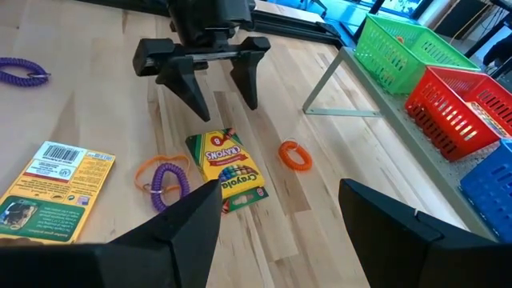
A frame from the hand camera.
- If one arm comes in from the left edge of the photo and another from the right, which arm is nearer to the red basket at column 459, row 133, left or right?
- right
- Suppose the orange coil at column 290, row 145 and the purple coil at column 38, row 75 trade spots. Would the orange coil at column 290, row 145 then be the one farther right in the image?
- no
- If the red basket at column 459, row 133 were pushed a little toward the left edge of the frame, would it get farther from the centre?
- no
